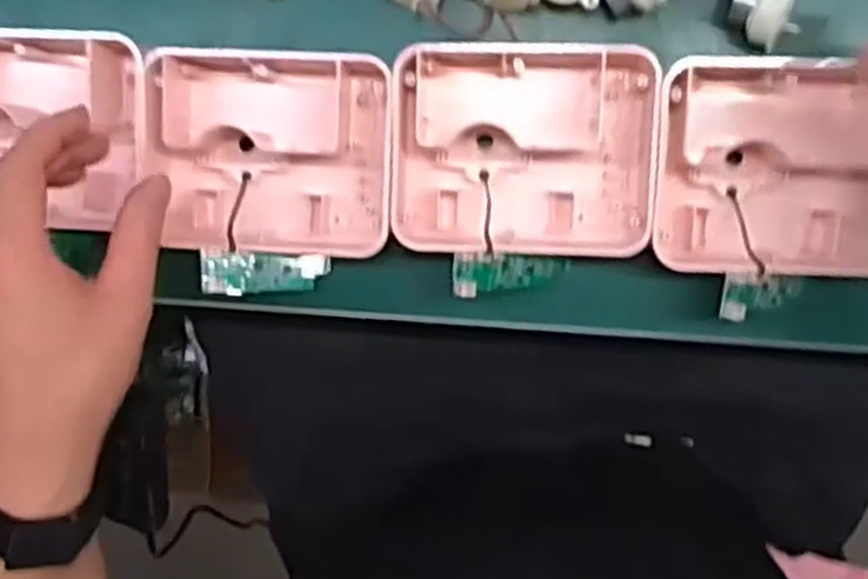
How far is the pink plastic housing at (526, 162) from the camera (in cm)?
43.3
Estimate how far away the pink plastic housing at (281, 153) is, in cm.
44.3
